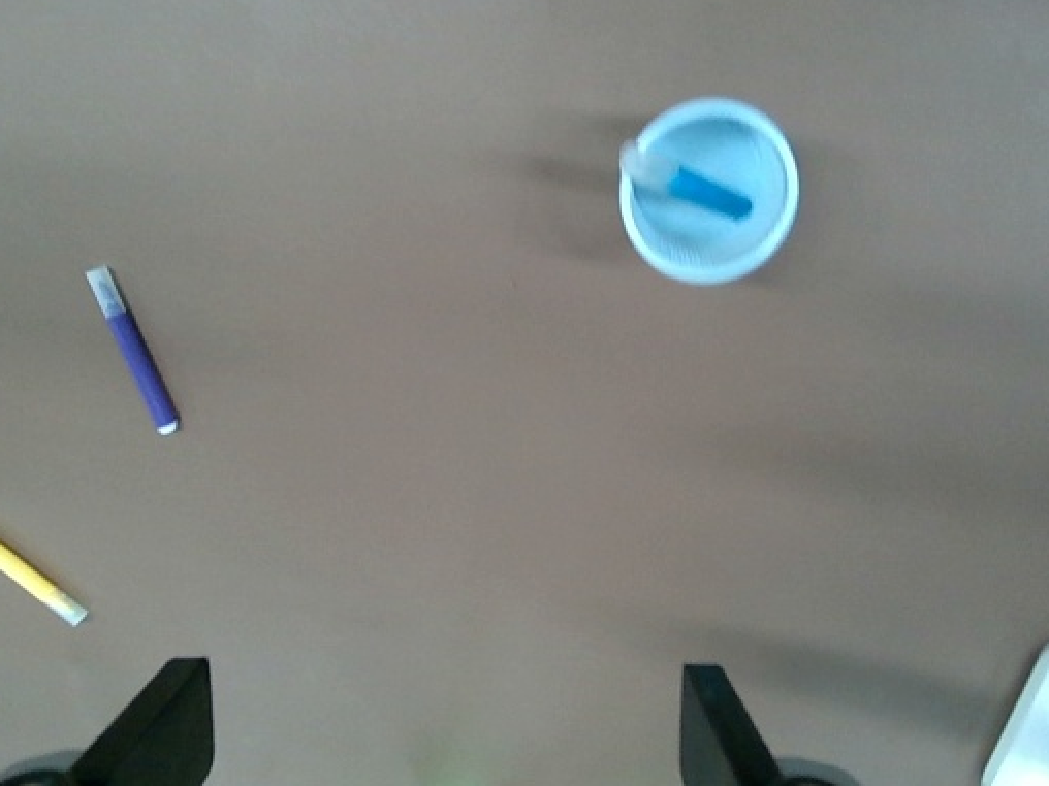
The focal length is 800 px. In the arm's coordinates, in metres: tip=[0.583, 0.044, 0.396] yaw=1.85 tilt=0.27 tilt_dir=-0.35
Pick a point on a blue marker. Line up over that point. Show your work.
Blue marker: at (651, 172)
Going straight down, the gripper lands at: (579, 288)
Gap right in the image ≈ 0.041 m
Gap up in the image ≈ 0.082 m
Image right, in the arm's axes = (cos(yaw), sin(yaw)) = (cos(1.85), sin(1.85)) = (-0.276, 0.961)
Image up, in the arm's axes = (-sin(yaw), cos(yaw)) = (-0.961, -0.276)
Move = gap right · image right + gap up · image up = 0.041 · (-0.276, 0.961) + 0.082 · (-0.961, -0.276) = (-0.090, 0.017) m
New position = tip + move = (0.583, 0.044) + (-0.090, 0.017) = (0.493, 0.061) m
Length of the move = √((-0.090)² + 0.017²) = 0.092 m
Lined up before moving (within 0.02 m)? 0.092 ≥ 0.02, so no
